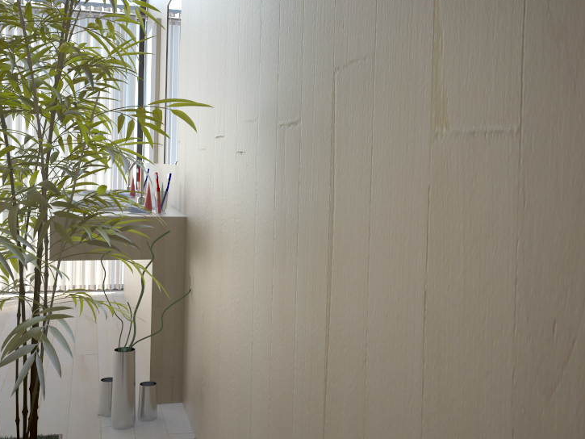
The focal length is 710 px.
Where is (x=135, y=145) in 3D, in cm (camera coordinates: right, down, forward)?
(-335, -157, 1519)

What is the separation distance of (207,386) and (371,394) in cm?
146

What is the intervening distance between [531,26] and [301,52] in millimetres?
759

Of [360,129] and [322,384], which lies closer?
[360,129]

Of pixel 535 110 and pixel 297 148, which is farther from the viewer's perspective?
pixel 297 148

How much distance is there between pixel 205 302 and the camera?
2464 millimetres

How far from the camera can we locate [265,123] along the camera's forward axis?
164 centimetres

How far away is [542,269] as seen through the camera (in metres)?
0.63

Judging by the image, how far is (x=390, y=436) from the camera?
0.96 m

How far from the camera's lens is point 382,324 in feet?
3.22

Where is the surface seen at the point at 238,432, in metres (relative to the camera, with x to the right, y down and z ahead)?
(-0.14, 0.55, 1.91)

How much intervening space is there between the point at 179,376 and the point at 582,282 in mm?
2602

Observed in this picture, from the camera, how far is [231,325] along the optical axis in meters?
2.02

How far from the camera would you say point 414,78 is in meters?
0.88

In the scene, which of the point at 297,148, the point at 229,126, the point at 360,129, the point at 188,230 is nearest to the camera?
the point at 360,129

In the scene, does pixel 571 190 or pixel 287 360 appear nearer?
pixel 571 190

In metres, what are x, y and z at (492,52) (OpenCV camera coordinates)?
(0.20, -0.17, 0.71)

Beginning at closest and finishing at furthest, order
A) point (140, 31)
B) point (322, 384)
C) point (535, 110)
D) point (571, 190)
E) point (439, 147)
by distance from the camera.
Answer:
1. point (571, 190)
2. point (535, 110)
3. point (439, 147)
4. point (322, 384)
5. point (140, 31)

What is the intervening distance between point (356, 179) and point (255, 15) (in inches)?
32.6

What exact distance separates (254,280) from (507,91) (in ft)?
3.71

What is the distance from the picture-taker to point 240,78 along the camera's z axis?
193cm

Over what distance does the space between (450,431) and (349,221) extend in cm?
39

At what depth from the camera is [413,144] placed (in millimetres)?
884
